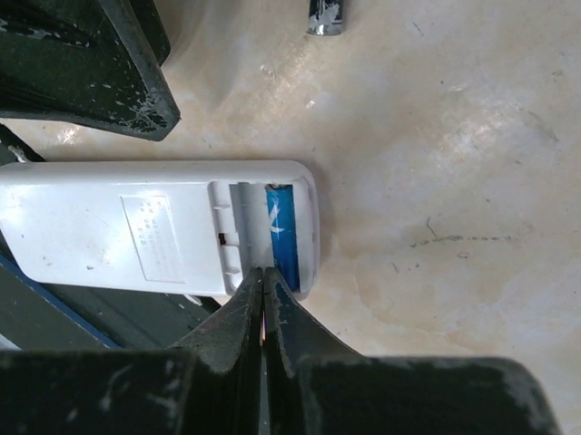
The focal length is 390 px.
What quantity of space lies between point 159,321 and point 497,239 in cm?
15.1

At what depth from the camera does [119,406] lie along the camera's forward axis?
30 mm

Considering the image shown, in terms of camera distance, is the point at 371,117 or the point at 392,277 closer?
the point at 371,117

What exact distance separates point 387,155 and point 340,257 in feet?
0.145

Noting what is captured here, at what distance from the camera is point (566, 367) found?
153 millimetres

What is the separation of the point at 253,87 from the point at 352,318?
10.0 centimetres

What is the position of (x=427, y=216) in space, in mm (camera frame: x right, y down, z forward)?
(47, 0, 137)

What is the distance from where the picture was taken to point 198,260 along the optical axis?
0.145m

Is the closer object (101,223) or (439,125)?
(439,125)

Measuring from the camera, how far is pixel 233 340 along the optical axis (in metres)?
0.080

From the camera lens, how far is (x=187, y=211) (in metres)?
0.136

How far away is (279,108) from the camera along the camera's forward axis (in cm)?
13.1

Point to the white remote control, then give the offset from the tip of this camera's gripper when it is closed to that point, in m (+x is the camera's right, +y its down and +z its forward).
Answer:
(117,227), offset (-0.055, -0.018, -0.004)

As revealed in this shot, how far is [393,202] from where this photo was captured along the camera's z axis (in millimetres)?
138

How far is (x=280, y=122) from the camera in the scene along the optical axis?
13.3 centimetres

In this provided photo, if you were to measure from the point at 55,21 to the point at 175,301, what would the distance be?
0.434 feet

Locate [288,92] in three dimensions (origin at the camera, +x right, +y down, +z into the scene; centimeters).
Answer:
(-0.1, -4.1, 12.8)

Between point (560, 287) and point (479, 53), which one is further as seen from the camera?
point (560, 287)
